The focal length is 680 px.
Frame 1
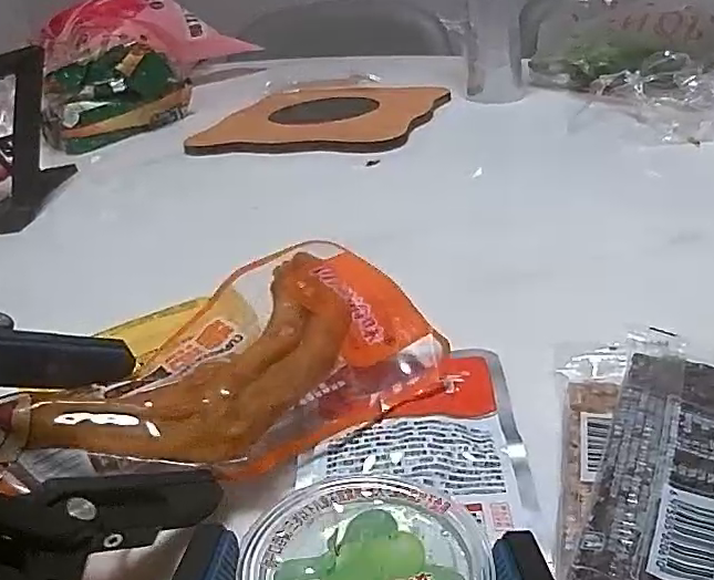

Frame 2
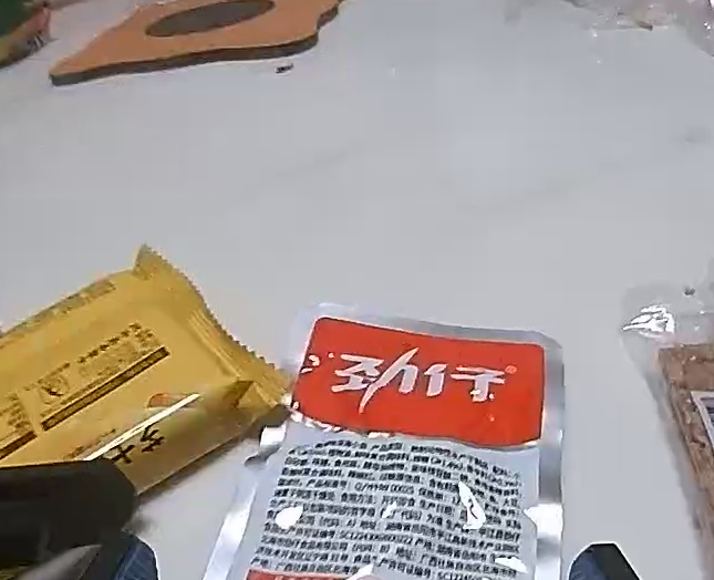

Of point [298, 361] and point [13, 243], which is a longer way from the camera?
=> point [13, 243]
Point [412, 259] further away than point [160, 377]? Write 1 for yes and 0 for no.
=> 1
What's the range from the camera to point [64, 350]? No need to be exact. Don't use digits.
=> sixteen centimetres
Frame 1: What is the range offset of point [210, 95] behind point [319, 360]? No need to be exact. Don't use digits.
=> fifty-five centimetres
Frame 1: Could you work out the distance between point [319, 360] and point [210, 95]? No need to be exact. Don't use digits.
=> sixty-two centimetres
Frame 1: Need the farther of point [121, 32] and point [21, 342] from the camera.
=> point [121, 32]
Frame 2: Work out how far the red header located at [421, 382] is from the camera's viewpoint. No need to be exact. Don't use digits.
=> sixteen centimetres
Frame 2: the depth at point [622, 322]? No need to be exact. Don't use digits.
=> eighteen centimetres
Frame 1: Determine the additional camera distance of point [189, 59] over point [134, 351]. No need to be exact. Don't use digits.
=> fifty-five centimetres
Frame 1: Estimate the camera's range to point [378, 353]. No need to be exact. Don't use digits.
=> twenty-two centimetres
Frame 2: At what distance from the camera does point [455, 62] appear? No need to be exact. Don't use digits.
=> thirty-five centimetres
